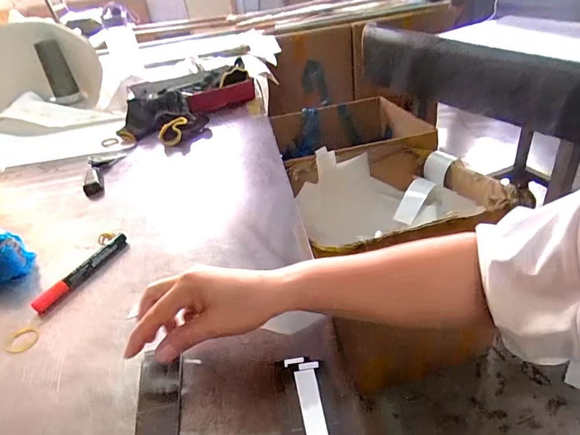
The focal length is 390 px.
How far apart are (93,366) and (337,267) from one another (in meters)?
0.245

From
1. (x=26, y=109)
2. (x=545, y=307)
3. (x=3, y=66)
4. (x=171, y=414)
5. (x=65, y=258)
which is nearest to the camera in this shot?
(x=545, y=307)

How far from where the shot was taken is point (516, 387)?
1145mm

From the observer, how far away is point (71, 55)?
4.035 ft

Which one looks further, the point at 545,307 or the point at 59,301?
the point at 59,301

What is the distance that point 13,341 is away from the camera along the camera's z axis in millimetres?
402

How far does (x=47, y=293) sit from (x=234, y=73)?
86.0 cm

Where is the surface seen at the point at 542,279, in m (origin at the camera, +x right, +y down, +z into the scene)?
(0.183, 0.045, 0.279)

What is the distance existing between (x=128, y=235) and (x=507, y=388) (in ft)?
3.823

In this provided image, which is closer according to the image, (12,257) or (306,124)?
(12,257)

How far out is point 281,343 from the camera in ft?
1.179

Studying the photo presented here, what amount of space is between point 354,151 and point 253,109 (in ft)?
1.338

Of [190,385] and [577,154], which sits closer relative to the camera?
[190,385]

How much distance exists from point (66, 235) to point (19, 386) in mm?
260

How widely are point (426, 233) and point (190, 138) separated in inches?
22.72

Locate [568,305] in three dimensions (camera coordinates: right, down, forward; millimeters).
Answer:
(193, 61, 267)

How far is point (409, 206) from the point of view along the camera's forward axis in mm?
1222

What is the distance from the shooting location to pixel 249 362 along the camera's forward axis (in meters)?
0.348

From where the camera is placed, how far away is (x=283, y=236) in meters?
0.518

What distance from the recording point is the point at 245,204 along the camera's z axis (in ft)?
1.902

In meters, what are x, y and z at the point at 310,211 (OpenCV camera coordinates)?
(0.070, -0.019, 1.305)

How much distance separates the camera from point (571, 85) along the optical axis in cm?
80.7

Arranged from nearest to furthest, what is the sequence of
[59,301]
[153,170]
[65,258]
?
1. [59,301]
2. [65,258]
3. [153,170]
